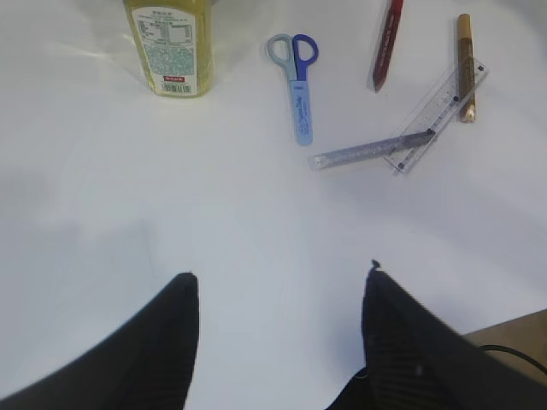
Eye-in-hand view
(1) If a detector's box for the ruler at (403,149) landed squarely on the scissors at (295,67), is the box displaced to the right or left of where it belongs?
1) left 2) right
Solution: 1
(2) Would a gripper moving from the scissors at (295,67) to the ruler at (403,149) need to go rightward in the frame?
1) yes 2) no
Solution: 1
(3) Would the gold glue pen at (467,114) appear on the right or left if this photo were shown unmirrored?
1) right 2) left
Solution: 1
(4) If the camera swivels sideways, in which direction, left or right, is the gold glue pen at (467,114) lost before it is ever centred?
1) right 2) left
Solution: 2
